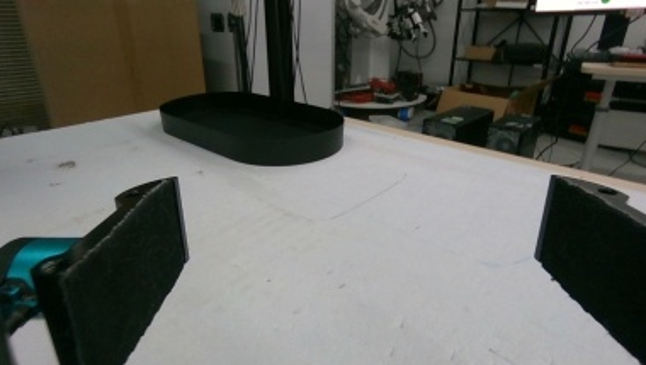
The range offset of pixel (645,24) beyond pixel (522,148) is 58.6cm.
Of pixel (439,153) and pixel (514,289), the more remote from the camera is pixel (439,153).
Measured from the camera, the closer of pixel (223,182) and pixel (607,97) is pixel (223,182).
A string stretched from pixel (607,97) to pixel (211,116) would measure 152.6cm.
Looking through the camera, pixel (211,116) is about 57.9cm away.
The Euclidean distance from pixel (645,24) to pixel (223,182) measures 287.5cm.
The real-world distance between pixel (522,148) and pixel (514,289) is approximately 158.5cm.
